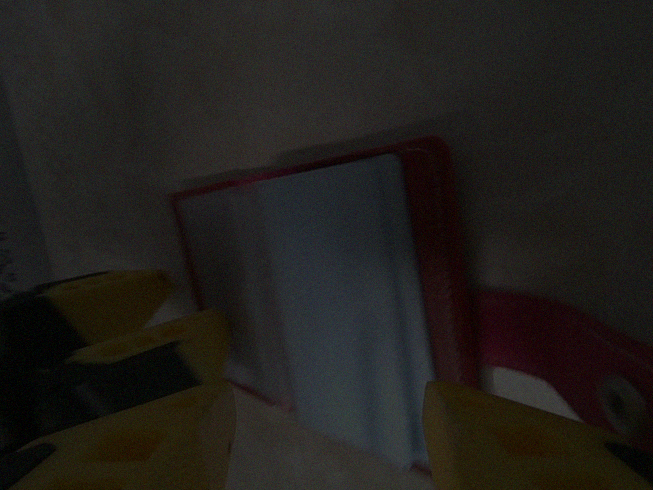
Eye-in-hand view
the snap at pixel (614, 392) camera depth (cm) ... 8
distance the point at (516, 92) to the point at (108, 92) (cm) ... 26
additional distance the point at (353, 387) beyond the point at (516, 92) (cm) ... 5
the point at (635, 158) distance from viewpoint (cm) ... 8
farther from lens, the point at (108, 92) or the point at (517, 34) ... point at (108, 92)
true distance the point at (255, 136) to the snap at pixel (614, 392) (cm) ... 14
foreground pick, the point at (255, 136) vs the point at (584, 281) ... point at (584, 281)
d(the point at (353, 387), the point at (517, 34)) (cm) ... 11
